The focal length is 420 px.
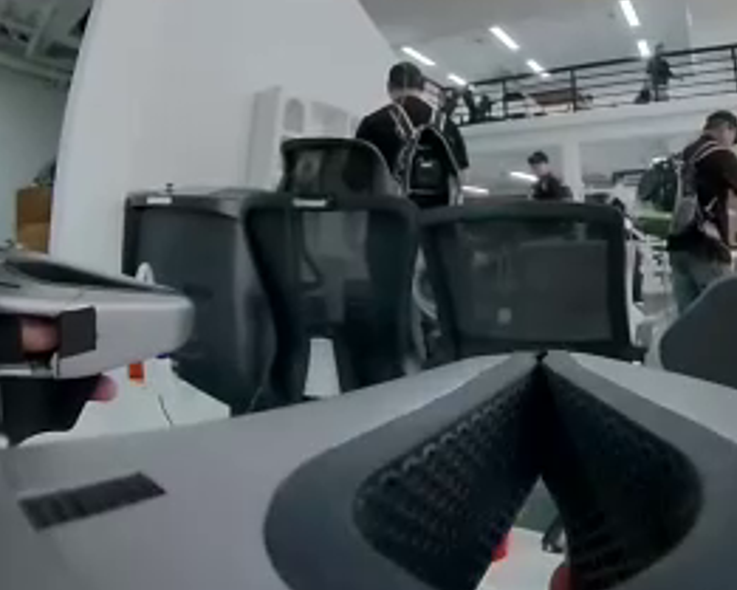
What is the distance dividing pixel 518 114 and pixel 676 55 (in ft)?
8.269

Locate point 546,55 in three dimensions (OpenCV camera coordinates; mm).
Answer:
(2420, -3445, 5170)

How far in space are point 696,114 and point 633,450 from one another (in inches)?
233.82

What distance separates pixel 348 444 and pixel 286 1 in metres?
3.333

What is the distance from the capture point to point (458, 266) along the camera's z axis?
97.9 cm

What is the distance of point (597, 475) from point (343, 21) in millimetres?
3756

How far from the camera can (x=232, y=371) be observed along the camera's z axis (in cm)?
157.1

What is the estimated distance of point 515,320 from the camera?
95.7 cm

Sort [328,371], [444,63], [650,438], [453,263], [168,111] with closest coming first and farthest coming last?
[650,438] → [453,263] → [328,371] → [168,111] → [444,63]

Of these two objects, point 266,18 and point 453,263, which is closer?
point 453,263

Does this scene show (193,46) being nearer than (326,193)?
No

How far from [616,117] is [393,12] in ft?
12.936

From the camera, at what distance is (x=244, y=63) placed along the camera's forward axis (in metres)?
2.537

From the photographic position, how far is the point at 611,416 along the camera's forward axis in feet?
0.273

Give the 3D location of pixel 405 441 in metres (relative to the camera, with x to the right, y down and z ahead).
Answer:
(0.006, 0.028, 0.085)

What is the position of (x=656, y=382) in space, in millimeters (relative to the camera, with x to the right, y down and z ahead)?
(63, 25, 88)

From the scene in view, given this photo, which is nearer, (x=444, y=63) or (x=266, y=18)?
(x=266, y=18)

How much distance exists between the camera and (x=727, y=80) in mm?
3607

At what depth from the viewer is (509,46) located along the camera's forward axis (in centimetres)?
541.8

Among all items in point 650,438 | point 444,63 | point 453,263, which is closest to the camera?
point 650,438

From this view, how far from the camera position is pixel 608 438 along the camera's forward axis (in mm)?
86

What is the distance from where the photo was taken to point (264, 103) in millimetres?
2686

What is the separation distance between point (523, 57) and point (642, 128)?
7.184ft
